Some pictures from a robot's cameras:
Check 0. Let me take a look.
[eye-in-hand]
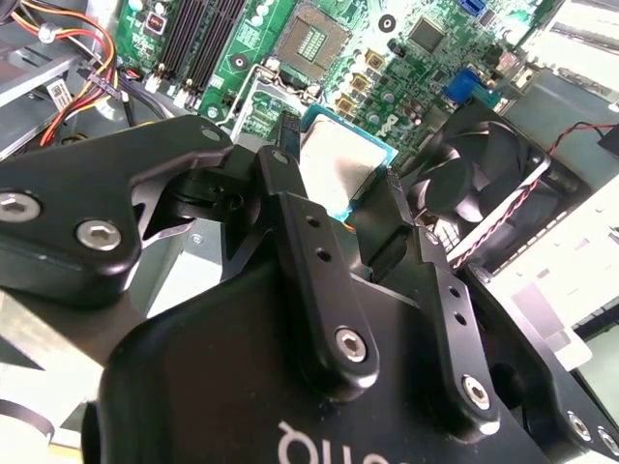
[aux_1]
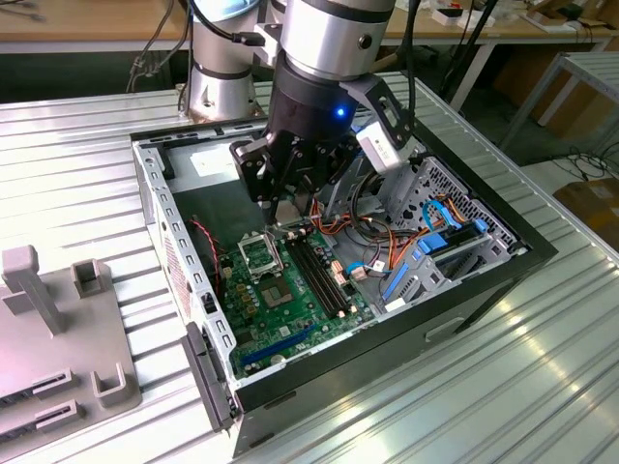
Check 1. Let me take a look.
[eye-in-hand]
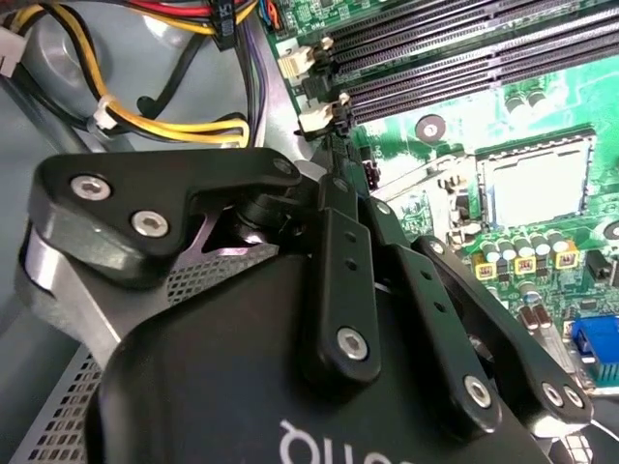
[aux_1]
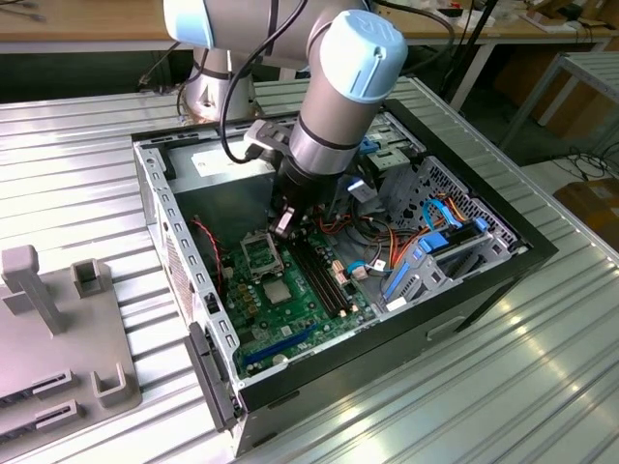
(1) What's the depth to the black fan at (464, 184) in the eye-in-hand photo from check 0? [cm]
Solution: roughly 21.3 cm
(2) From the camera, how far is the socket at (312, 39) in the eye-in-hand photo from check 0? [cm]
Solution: roughly 26.4 cm
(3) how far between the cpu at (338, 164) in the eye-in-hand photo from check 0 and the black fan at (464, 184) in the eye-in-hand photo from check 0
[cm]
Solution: roughly 9.7 cm
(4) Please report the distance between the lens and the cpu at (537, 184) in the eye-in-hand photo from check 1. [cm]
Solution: roughly 15.8 cm
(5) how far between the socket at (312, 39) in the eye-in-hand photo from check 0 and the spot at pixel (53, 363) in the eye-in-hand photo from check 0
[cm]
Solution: roughly 25.6 cm
